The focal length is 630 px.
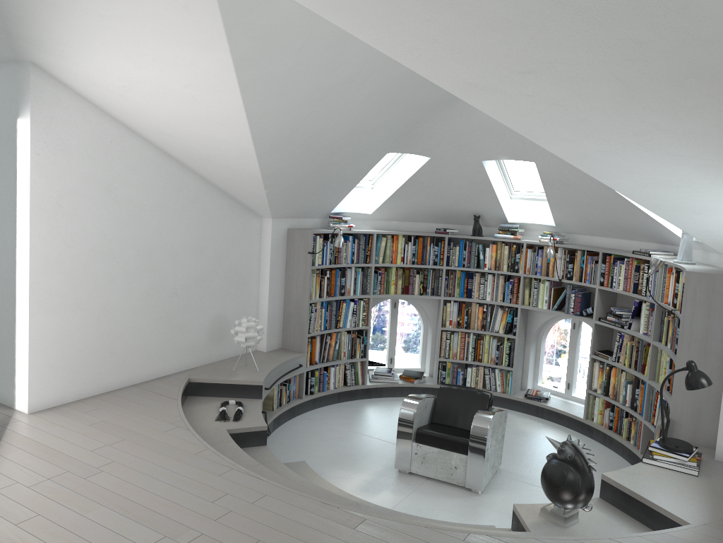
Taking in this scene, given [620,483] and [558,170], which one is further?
[558,170]

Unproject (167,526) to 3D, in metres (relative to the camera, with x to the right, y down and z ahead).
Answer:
(-1.03, 1.45, 3.33)

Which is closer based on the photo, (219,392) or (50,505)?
(50,505)

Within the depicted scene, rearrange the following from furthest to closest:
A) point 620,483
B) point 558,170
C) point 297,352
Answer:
point 297,352 → point 558,170 → point 620,483

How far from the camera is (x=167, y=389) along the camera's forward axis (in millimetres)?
5474

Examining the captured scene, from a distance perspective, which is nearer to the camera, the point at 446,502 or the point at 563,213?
the point at 446,502

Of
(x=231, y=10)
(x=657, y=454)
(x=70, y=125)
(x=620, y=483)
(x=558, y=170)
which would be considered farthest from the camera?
(x=558, y=170)

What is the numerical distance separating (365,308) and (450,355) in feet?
4.16

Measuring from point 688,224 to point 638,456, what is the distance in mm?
2936

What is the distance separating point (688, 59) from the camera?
8.62 ft

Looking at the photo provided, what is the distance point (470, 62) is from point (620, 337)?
4.44 meters

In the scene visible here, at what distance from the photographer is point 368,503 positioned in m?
4.75

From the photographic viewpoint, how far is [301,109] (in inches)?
183

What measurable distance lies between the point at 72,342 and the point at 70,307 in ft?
0.93

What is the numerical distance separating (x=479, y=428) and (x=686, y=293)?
2.00 m

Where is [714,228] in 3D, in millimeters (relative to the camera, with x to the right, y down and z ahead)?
(2302, -156, 4085)

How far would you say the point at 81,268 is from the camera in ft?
16.4

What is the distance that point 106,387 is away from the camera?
5.32 m

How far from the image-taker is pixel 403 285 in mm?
7742

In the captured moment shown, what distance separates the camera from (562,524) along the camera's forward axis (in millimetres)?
3896

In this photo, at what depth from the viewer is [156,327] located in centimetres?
571

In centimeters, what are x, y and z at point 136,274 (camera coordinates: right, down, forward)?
(-196, 19, 547)

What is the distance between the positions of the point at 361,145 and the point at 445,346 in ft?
10.2
